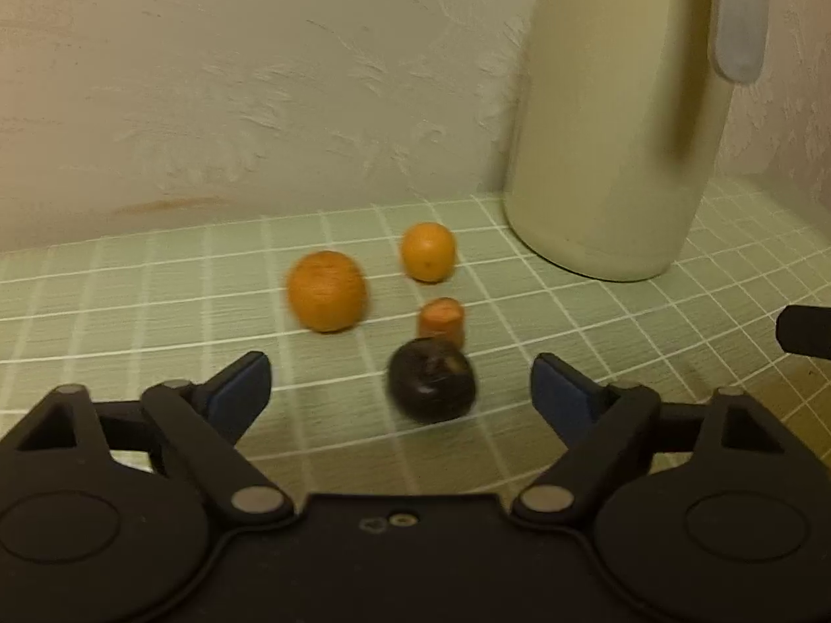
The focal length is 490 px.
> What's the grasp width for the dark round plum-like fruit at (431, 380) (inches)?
1.4
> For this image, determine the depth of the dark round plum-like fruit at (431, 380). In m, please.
0.183
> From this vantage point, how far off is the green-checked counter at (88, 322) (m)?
0.217
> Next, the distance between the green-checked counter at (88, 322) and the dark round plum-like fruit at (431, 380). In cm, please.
18.0
